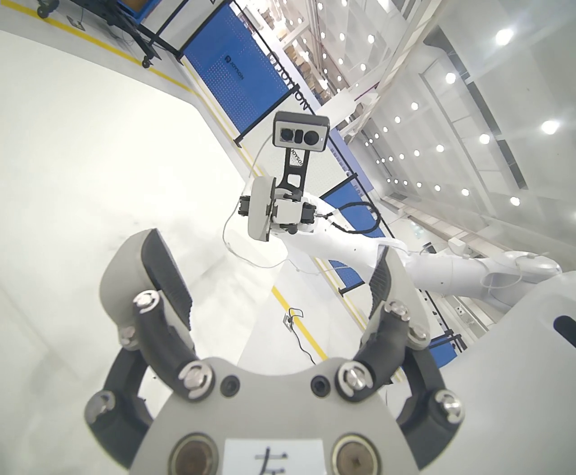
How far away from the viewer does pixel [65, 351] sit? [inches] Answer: 6.8 inches
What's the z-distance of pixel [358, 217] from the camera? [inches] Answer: 121.6 inches
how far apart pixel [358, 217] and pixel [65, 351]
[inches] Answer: 127.0 inches
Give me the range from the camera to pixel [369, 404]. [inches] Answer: 2.2 inches
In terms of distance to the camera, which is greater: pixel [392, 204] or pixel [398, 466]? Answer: Pixel [392, 204]
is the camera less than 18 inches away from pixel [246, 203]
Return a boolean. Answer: True
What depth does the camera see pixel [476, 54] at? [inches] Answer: 124.8 inches
